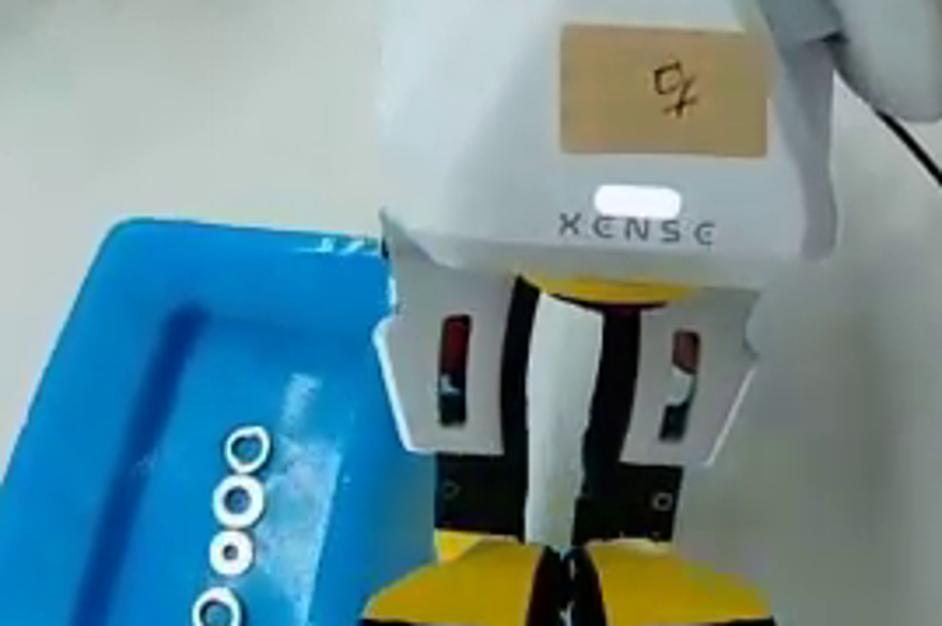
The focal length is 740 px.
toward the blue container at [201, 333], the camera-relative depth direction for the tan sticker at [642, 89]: farther
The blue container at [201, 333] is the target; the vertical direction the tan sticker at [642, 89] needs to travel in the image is down.
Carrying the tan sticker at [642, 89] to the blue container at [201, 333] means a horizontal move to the left in the frame.
